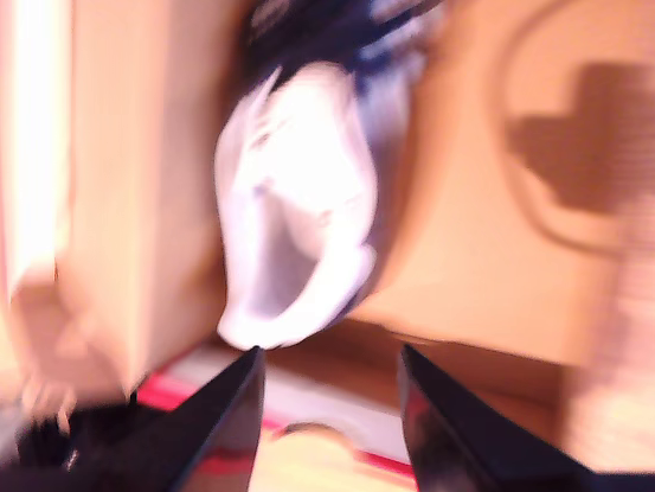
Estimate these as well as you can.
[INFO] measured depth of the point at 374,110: 252 mm
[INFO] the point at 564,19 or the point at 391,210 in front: the point at 564,19
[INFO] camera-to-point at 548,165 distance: 294 mm
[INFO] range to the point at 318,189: 250 mm
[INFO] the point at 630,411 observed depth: 297 mm
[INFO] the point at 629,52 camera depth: 272 mm
